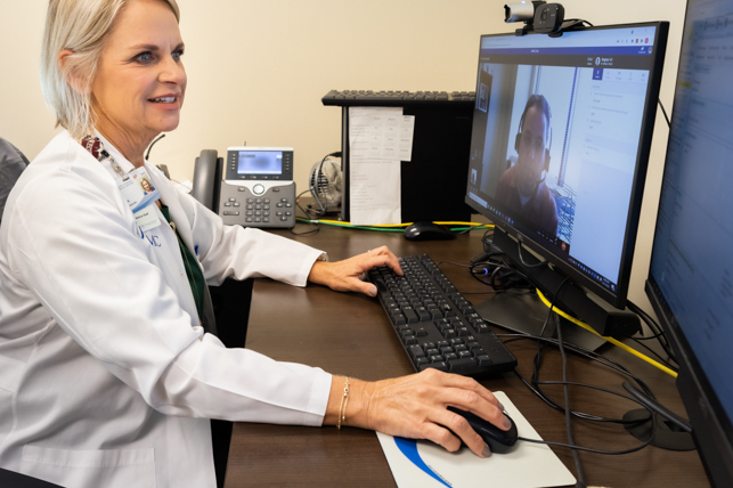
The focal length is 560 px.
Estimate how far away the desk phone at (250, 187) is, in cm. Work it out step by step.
Edge pixels: (192, 187), (295, 187)
Real size across the view ≈ 28.6 cm
Size in the image = 295 − 192 = 103 px
Distance = focal length × real size ÷ size in the image = 560 × 28.6 ÷ 103 = 155.5 cm
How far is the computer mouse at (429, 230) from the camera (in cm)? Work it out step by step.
Edge pixels: (403, 234), (454, 232)
Real size across the view ≈ 12.8 cm
Size in the image = √((454 − 403)² + (234 − 232)²) = 51 px
Distance = focal length × real size ÷ size in the image = 560 × 12.8 ÷ 51 = 140.5 cm
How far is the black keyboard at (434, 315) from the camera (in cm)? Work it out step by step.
Edge pixels: (399, 258), (492, 373)
Real size across the view ≈ 23.3 cm
Size in the image = √((492 − 399)² + (373 − 258)²) = 148 px
Distance = focal length × real size ÷ size in the image = 560 × 23.3 ÷ 148 = 88.2 cm
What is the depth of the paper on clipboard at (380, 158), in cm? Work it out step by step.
Edge pixels: (381, 106), (379, 224)
Real size across the view ≈ 31.7 cm
Size in the image = √((381 − 379)² + (224 − 106)²) = 118 px
Distance = focal length × real size ÷ size in the image = 560 × 31.7 ÷ 118 = 150.4 cm
